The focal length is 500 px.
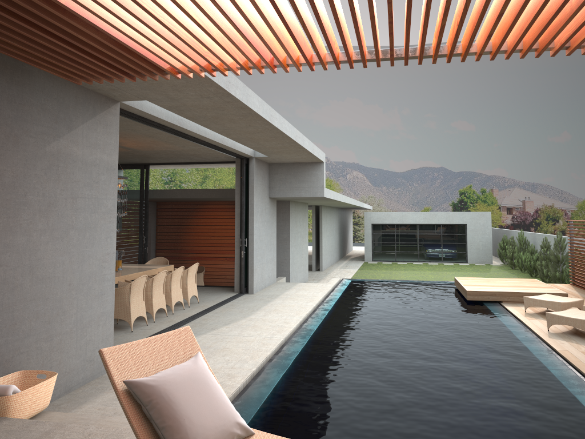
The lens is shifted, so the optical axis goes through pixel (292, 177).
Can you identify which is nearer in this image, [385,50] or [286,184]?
[385,50]

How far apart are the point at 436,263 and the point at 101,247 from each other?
77.8 feet

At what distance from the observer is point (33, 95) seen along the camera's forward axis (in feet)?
15.8

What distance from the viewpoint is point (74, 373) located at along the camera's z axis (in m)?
5.36

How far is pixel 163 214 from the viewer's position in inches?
687

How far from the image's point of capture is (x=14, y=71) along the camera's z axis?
4.59 metres

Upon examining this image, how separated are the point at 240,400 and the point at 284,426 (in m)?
0.78

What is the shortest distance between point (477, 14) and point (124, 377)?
3.01 metres

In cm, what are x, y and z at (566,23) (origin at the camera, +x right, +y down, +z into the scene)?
(177, -99, 326)

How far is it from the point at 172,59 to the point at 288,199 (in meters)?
11.0

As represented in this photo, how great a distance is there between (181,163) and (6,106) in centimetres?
895

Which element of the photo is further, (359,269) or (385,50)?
(359,269)

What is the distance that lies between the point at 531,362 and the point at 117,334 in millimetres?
5870

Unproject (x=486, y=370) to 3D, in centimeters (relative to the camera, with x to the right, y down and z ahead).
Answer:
(234, 232, 608)

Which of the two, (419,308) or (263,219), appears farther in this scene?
(263,219)

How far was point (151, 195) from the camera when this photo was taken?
561 inches

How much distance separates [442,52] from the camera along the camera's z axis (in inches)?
158

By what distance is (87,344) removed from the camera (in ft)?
18.3

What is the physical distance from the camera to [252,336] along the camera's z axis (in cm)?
772

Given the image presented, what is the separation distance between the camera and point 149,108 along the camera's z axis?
23.2 ft

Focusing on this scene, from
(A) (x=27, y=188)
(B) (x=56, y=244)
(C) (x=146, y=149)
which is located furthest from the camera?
(C) (x=146, y=149)

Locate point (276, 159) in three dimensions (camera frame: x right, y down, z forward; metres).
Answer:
(-0.41, -0.44, 12.78)

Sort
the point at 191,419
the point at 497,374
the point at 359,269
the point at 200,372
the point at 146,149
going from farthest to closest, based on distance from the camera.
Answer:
the point at 359,269 > the point at 146,149 > the point at 497,374 > the point at 200,372 > the point at 191,419
